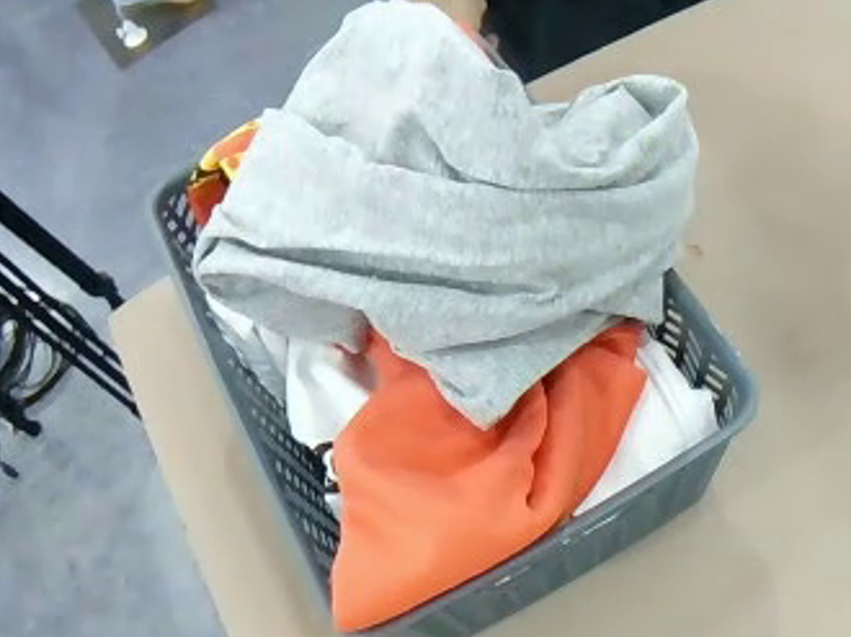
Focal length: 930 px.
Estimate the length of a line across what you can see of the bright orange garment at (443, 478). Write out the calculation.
Real span ≈ 12.3 cm
Opposite edges: (339, 483), (602, 472)
Span in the image = √((602 - 339)² + (483 - 472)²) = 263 px
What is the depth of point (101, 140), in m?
1.966
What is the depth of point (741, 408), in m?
0.416
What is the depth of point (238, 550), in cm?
56.1
